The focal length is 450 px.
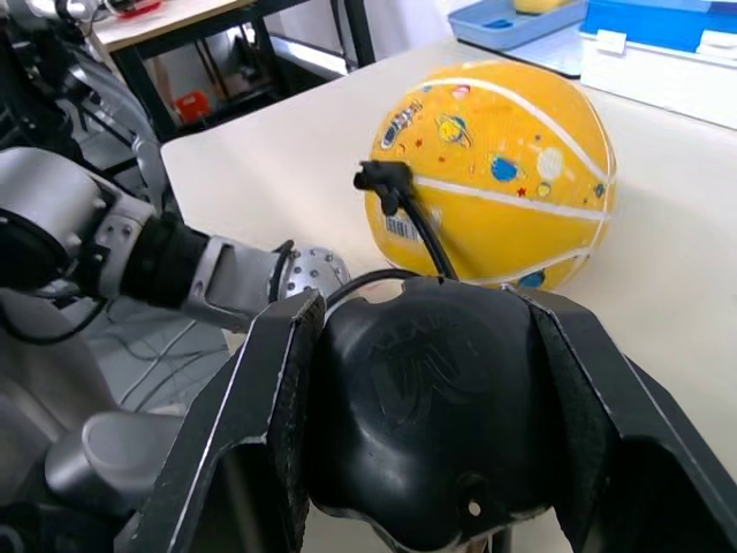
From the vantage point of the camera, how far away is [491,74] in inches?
10.69

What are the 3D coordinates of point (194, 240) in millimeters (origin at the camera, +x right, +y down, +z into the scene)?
(-116, -20, 296)

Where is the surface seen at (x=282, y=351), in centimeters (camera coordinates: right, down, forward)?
(-1.4, 1.3, 7.0)

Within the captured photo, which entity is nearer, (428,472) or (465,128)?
(428,472)

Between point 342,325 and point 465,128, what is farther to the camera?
point 465,128

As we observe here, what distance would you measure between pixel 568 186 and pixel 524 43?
57.1 cm

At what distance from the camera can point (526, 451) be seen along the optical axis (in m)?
0.067

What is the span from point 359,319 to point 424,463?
2.7 cm

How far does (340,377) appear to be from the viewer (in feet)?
0.241

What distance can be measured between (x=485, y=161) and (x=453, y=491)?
0.217m

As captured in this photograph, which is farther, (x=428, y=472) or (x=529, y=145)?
(x=529, y=145)

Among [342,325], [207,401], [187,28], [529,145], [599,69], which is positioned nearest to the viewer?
[207,401]

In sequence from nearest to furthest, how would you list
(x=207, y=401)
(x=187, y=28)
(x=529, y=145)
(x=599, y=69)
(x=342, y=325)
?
(x=207, y=401) < (x=342, y=325) < (x=529, y=145) < (x=599, y=69) < (x=187, y=28)

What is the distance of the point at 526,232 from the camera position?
0.847 feet

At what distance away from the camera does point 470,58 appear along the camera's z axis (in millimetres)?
742

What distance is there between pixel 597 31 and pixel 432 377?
601 millimetres

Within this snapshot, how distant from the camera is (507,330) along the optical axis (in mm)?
76

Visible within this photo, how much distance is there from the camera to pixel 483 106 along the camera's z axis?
0.843 feet

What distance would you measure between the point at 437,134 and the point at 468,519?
0.764 ft

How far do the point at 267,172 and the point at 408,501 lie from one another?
0.580 m

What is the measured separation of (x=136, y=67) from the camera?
122.2 centimetres

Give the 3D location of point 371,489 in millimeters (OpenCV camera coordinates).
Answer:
(0, 32, 66)

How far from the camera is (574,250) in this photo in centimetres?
27.2
